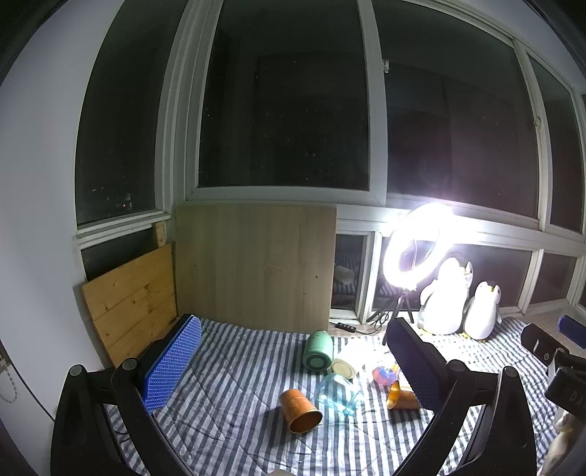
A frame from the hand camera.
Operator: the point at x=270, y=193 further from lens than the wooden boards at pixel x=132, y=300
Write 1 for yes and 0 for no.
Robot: 1
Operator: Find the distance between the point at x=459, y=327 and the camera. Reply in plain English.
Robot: The distance from the camera to the point at x=459, y=327 is 62.7 centimeters.
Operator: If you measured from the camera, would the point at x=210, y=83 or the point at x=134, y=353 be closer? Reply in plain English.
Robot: The nearer to the camera, of the point at x=210, y=83 and the point at x=134, y=353, is the point at x=134, y=353.
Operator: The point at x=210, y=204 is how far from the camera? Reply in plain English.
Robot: The camera sees the point at x=210, y=204 at a depth of 71.4 centimeters.
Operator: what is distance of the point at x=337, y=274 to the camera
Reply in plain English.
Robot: Measured from the camera, the point at x=337, y=274 is 79.7 centimeters away.
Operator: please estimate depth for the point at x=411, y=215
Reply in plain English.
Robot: From the lens, the point at x=411, y=215 is about 48.9 centimeters away.
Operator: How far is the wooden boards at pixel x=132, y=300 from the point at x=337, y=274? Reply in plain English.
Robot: As the crow flies, the wooden boards at pixel x=132, y=300 to the point at x=337, y=274 is 69.0 centimeters.
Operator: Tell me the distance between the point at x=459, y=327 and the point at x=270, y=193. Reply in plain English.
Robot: Straight-line distance, the point at x=459, y=327 to the point at x=270, y=193: 83.1 centimeters.
